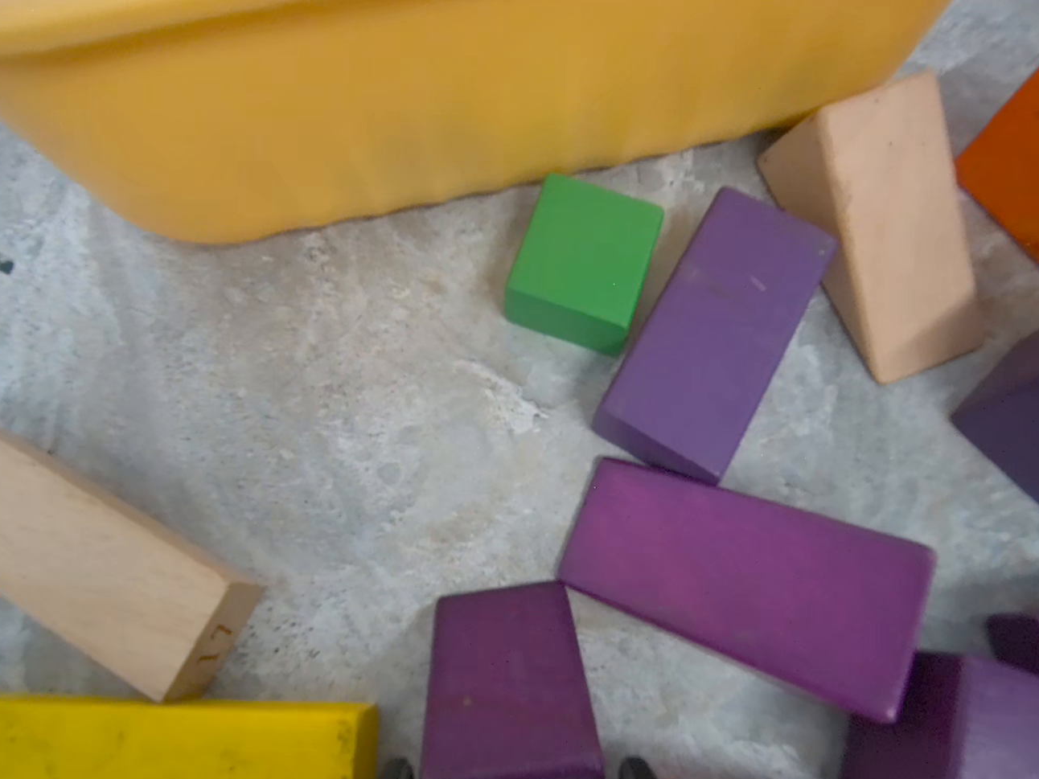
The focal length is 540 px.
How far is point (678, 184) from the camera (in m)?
0.141
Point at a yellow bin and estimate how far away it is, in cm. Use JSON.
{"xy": [248, 109], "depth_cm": 9.7}
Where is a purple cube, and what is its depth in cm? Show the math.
Location: (687, 391)
Edge pixels: (649, 463), (779, 210)
Size in the image = √((779 - 649)² + (463 - 210)²) = 284 px
True size ≈ 6.2 cm
Depth = focal length × true size / size in the image = 540 × 6.2 / 284 = 11.8 cm
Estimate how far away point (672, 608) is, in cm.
10.8
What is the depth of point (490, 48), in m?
0.095
